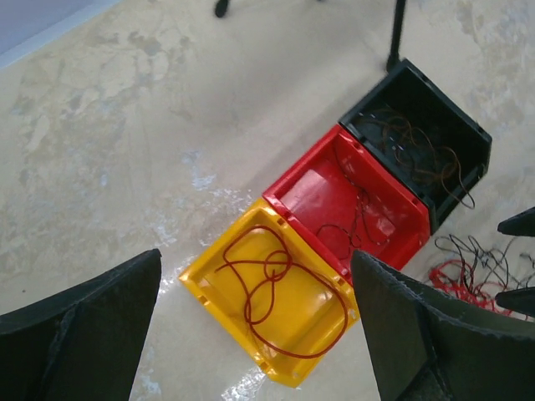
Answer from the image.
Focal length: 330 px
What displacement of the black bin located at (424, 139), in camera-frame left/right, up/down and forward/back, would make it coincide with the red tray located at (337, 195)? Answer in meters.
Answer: Left 0.124 m, down 0.078 m, back 0.018 m.
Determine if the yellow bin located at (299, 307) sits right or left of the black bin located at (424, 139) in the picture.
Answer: Left.
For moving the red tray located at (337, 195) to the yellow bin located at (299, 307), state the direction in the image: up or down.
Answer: Down.
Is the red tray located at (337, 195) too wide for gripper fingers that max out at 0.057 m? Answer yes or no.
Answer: Yes.
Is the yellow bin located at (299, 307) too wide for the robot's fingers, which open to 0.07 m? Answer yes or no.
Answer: Yes.
